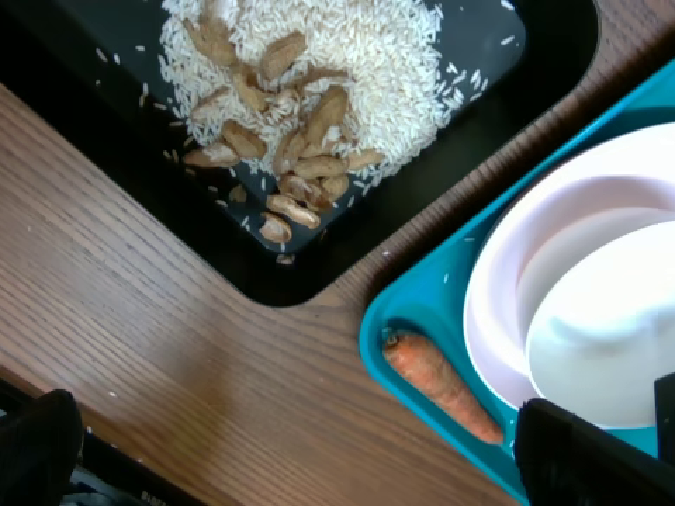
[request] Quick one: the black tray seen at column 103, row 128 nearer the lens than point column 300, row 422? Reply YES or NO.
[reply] YES
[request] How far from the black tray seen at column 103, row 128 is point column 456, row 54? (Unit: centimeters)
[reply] 16.8 cm
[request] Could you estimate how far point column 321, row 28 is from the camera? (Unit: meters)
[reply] 0.199 m
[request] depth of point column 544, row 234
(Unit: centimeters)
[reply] 23.7 cm
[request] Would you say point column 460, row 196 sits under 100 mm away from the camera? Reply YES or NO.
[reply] NO
